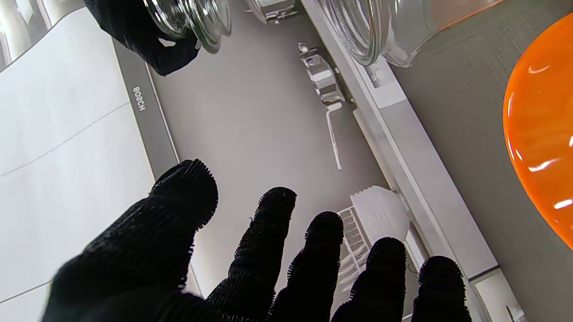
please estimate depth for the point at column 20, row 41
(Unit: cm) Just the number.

58.9

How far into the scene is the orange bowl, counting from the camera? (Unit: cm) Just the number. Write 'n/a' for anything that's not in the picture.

17.0

